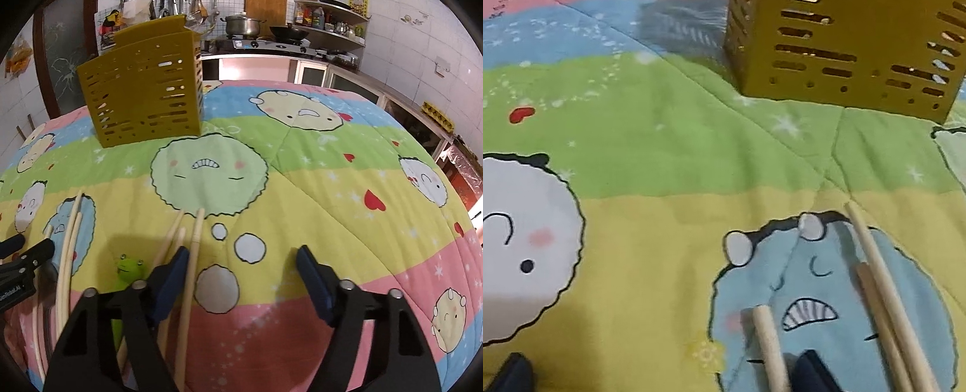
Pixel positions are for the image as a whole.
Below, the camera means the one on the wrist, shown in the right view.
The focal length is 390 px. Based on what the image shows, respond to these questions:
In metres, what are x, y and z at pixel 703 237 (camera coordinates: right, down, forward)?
(-0.008, 0.015, 0.144)

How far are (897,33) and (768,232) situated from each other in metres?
0.15

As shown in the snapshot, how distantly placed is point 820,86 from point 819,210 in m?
0.09

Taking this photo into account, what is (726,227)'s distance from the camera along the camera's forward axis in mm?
149

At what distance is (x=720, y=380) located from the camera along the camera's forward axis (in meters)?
0.11

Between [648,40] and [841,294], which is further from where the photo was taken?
[648,40]

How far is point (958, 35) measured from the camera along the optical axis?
0.20 m

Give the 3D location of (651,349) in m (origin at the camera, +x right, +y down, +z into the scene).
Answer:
(-0.022, 0.047, 0.112)

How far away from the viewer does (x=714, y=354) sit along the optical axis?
0.11 meters

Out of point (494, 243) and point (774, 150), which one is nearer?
point (494, 243)

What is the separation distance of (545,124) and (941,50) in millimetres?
233

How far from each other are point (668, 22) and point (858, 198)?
0.19 m

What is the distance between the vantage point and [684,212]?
0.496ft

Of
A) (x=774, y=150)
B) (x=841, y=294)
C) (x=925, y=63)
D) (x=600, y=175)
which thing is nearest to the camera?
(x=841, y=294)

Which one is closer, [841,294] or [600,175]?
[841,294]

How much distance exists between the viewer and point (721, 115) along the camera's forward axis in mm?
198

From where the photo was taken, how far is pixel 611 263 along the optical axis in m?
0.13

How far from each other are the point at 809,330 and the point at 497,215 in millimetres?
126

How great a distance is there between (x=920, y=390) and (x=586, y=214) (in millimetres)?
138

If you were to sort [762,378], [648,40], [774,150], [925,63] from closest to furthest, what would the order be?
1. [762,378]
2. [774,150]
3. [925,63]
4. [648,40]

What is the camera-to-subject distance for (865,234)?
0.15 m

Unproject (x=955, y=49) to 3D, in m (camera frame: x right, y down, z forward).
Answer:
(0.149, -0.097, 0.206)

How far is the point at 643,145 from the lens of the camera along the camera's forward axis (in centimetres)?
17.5
